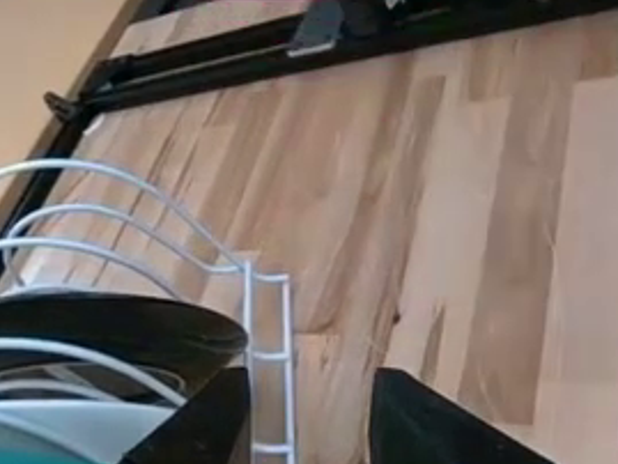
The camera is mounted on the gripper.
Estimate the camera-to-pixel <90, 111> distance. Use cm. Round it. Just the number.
88
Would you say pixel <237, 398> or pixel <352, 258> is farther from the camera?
pixel <352, 258>
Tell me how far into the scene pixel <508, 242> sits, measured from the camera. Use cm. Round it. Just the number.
51
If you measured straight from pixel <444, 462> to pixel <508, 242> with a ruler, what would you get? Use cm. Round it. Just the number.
45
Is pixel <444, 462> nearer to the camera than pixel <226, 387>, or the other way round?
pixel <444, 462>
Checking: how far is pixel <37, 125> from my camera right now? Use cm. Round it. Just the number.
95
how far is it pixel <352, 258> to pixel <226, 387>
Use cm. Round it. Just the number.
46
